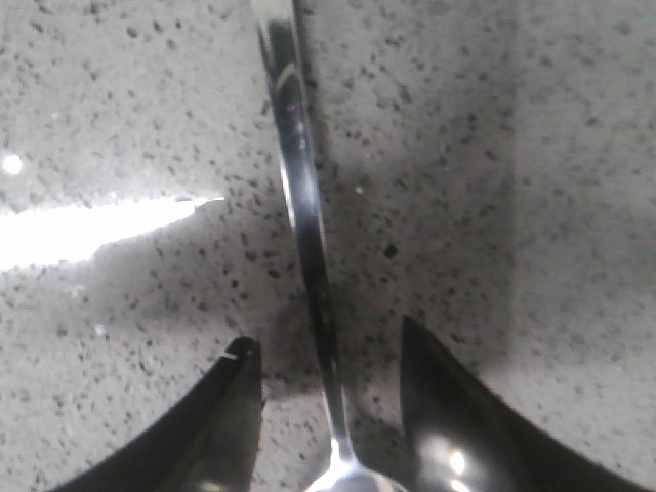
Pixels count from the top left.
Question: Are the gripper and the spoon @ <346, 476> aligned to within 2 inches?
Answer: Yes

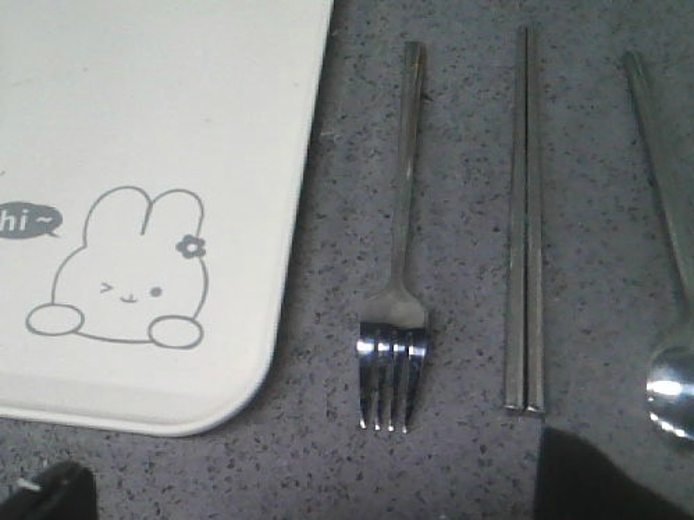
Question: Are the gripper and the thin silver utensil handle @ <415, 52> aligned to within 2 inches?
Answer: No

